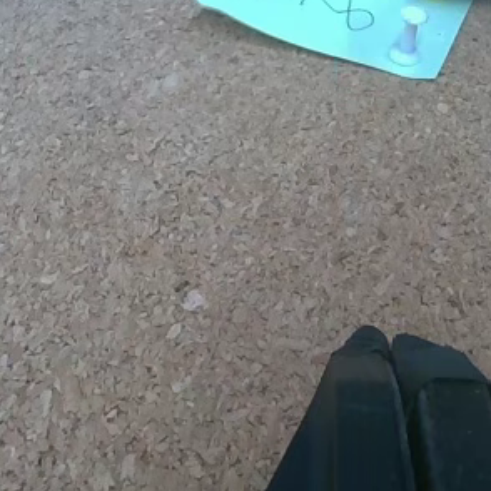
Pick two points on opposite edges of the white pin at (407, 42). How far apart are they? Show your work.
Real size: about 1.4 cm
Opposite edges: (401, 63), (418, 7)
Size in the image = sqrt((418 - 401)^2 + (63 - 7)^2) = 59 px
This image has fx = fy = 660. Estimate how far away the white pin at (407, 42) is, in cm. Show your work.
Depth = focal length * real size / size in the image = 660 * 1.4 / 59 = 15.7 cm
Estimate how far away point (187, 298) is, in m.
0.12
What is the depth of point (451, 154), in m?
0.14
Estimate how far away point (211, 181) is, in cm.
13.4
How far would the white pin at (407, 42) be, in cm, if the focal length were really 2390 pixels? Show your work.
Depth = focal length * real size / size in the image = 2390 * 1.4 / 59 = 56.7 cm
